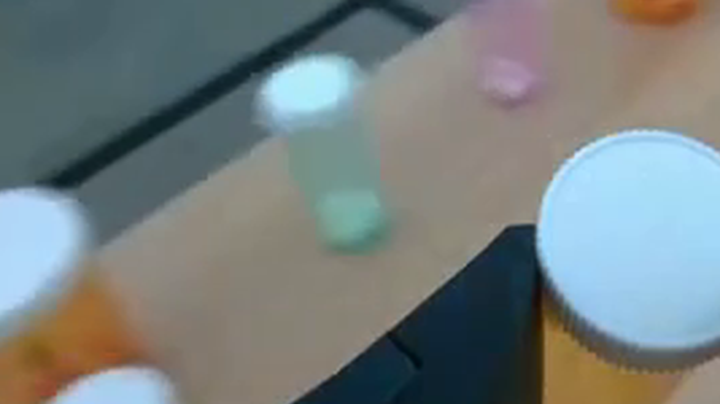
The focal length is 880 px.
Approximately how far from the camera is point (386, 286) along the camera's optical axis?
0.286 m

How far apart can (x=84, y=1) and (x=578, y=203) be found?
244.5 cm

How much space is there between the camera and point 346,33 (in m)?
2.064

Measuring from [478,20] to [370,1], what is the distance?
6.186 feet

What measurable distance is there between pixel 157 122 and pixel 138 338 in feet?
5.569

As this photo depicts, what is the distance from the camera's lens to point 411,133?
1.106 ft

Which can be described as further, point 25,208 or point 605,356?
point 25,208

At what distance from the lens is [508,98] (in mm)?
334

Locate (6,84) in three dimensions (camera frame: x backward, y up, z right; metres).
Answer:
(-2.146, 0.270, -0.766)

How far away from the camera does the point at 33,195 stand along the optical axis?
24.2 centimetres

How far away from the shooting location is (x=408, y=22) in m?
2.048

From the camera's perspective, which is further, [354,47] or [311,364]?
[354,47]

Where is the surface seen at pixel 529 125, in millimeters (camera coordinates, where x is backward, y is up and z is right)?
(-326, 29, 64)

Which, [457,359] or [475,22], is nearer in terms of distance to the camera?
[457,359]

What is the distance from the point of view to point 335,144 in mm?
266

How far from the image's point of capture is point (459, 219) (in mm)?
300
